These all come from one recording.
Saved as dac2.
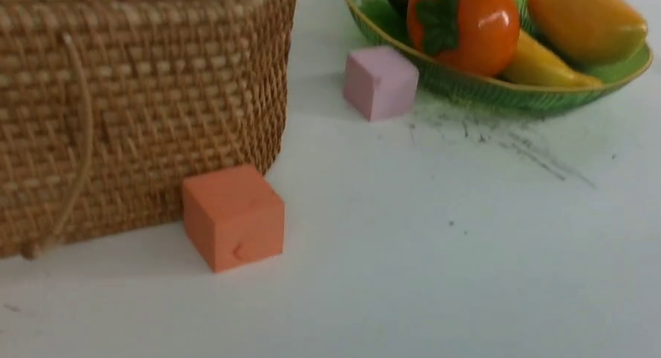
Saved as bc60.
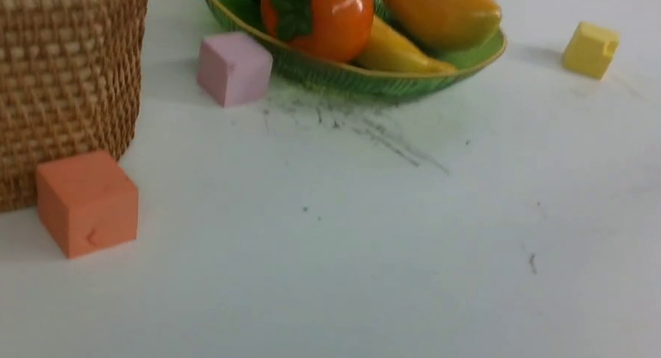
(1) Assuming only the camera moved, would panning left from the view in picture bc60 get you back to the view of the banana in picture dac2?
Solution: yes
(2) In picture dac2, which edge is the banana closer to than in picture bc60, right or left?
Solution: right
